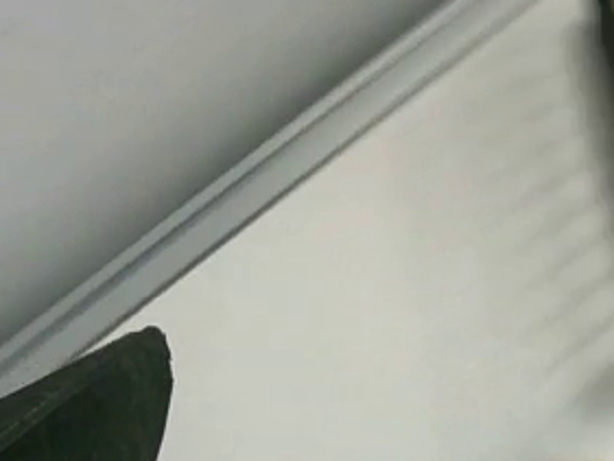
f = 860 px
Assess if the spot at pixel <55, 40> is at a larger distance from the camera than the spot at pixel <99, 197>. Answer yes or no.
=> No.
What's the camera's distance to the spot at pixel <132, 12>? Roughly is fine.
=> About 51 centimetres.
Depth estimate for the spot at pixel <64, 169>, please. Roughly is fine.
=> About 57 centimetres.
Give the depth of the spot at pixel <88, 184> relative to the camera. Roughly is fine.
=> About 59 centimetres.
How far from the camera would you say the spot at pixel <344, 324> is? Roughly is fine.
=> About 55 centimetres.
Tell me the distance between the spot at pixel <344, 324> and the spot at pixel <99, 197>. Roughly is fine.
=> About 19 centimetres.
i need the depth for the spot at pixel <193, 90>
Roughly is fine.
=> About 59 centimetres.
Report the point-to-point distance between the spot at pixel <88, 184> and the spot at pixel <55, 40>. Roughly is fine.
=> About 12 centimetres.
